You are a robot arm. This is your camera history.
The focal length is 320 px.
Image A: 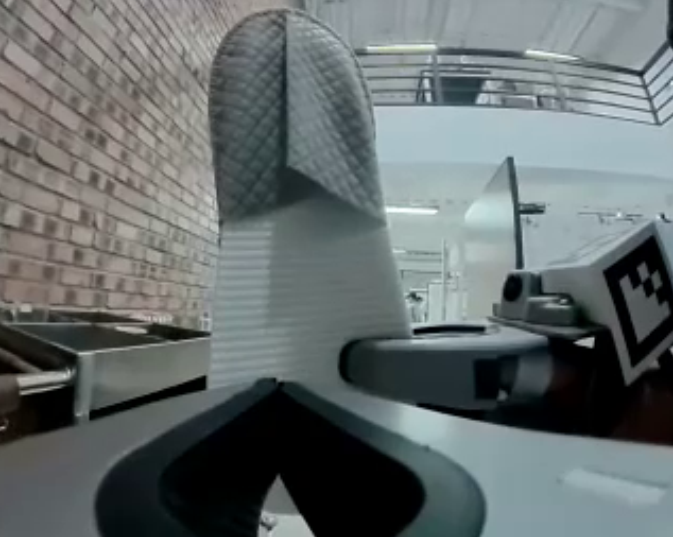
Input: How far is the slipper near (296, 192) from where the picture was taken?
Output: Approximately 168 mm.
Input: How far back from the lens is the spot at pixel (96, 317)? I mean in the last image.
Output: Approximately 724 mm.
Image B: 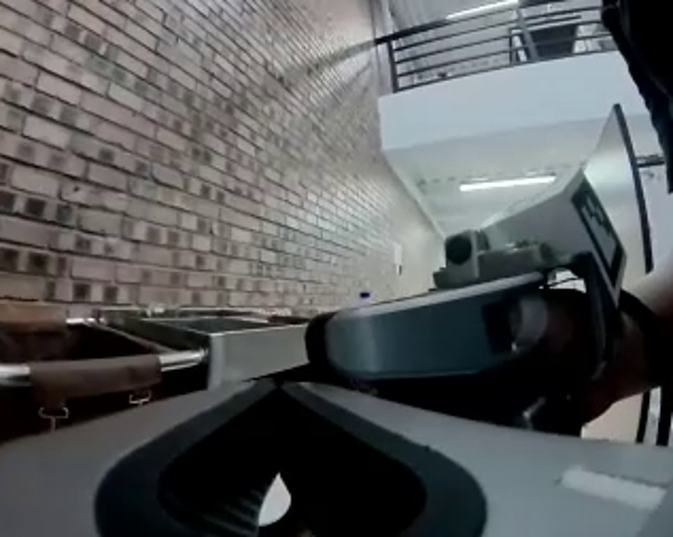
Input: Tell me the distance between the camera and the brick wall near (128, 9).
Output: Approximately 645 mm.
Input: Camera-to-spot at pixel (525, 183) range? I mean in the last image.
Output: Approximately 3856 mm.
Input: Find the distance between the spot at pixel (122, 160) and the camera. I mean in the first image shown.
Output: Approximately 868 mm.
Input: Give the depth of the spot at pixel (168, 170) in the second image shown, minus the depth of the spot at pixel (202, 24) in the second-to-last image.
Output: -384 mm.
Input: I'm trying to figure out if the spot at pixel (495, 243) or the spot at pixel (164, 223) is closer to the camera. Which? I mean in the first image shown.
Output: The spot at pixel (164, 223).
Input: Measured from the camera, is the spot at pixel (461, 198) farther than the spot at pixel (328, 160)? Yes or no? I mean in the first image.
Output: Yes.
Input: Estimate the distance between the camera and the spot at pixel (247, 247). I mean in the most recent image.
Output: Approximately 1194 mm.
